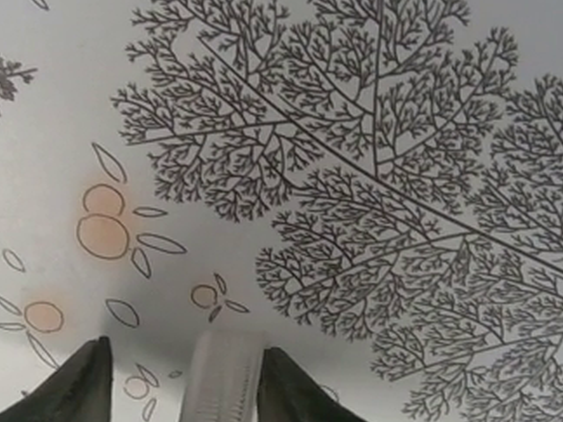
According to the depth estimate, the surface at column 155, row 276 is 5.5 inches from the camera.
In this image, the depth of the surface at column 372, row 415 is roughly 6.1 inches.
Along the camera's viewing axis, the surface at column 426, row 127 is 5.2 inches out.
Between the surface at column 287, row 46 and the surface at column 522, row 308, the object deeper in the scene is the surface at column 522, row 308.
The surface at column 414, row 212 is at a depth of 5.4 inches.
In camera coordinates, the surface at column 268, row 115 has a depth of 5.1 inches.
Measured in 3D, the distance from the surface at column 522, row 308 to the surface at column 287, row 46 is 2.8 inches.
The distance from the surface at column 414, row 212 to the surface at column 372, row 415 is 1.9 inches.
